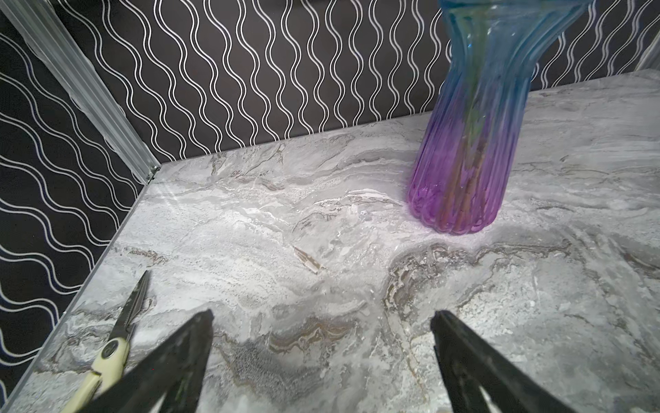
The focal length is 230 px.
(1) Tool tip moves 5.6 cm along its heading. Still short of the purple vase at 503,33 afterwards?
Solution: yes
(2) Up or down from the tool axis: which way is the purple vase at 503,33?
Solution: Move up.
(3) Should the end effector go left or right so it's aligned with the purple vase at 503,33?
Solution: Confirmed: right.
